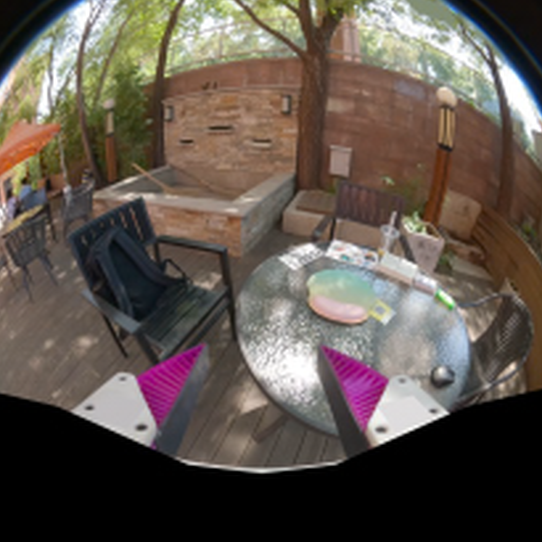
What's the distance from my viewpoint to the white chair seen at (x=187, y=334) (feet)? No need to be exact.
not visible
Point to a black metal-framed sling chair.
(x=146, y=281)
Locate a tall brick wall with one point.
(x=403, y=133)
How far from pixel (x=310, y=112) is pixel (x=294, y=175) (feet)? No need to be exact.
3 ft
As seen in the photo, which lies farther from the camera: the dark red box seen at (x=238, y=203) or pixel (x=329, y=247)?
not in this picture
